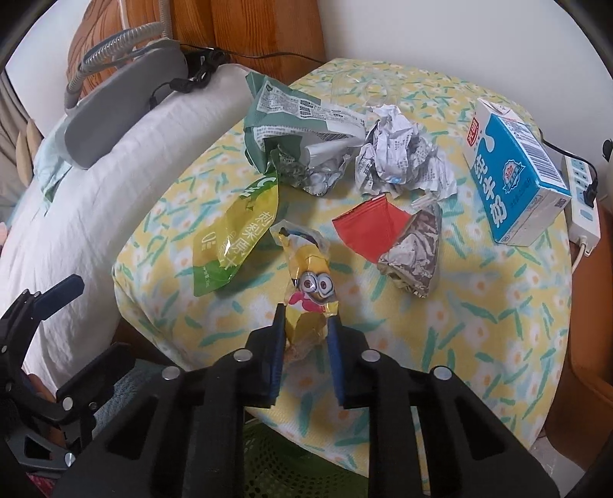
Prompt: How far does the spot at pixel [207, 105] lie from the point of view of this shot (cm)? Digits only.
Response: 24.7

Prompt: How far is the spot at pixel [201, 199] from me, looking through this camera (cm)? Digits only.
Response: 19.4

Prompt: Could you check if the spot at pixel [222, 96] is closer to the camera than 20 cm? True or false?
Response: false

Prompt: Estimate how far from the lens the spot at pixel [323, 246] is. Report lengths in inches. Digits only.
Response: 5.0

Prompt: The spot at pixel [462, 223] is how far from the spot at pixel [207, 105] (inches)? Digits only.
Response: 12.4

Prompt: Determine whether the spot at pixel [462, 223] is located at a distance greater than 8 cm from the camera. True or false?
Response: true

